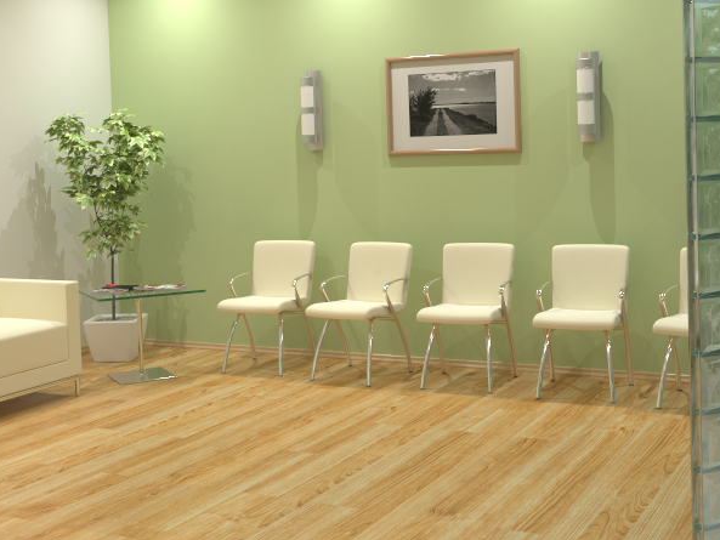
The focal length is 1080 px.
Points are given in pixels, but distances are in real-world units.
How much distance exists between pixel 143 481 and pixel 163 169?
388 cm

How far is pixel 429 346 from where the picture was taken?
273 inches

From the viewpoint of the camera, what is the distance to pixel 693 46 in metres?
3.54

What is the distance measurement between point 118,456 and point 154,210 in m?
3.40

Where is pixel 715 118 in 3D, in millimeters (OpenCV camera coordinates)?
(1204, -513, 3593)

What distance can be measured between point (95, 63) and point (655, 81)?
4.43 meters

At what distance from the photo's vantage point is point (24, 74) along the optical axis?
26.0ft

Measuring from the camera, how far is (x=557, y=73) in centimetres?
698

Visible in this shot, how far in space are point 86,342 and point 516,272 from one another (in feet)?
11.6

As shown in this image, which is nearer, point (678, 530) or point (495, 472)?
point (678, 530)

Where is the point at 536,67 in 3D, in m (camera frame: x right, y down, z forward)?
(1.17, -1.34, 7.05)

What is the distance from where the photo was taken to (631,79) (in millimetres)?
6759

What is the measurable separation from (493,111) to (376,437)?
8.37ft

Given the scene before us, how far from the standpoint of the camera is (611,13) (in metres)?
6.77

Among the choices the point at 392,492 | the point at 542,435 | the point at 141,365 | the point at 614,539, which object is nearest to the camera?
the point at 614,539

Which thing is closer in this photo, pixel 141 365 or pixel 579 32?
pixel 579 32

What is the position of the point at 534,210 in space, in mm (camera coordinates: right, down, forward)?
(1169, -399, 7167)

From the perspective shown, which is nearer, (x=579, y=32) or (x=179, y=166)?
(x=579, y=32)

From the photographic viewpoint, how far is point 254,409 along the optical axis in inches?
257

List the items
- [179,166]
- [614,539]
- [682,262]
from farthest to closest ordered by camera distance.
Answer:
[179,166]
[682,262]
[614,539]

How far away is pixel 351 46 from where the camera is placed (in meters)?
7.67

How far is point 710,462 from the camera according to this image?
12.2ft

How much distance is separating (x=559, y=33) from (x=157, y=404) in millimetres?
3494
